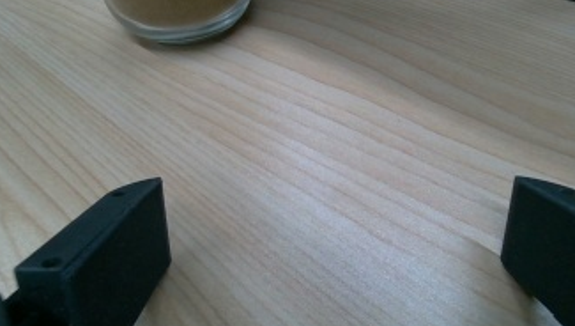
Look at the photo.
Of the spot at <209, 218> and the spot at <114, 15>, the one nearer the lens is the spot at <209, 218>.
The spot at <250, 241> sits 13.8 cm from the camera.
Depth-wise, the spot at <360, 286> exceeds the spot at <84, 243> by 6.0 cm.
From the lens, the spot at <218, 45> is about 21.5 cm away.
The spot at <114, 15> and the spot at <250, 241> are 14.8 cm apart.
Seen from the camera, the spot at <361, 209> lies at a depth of 14.6 cm.
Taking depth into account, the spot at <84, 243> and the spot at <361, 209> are 10.2 cm apart.
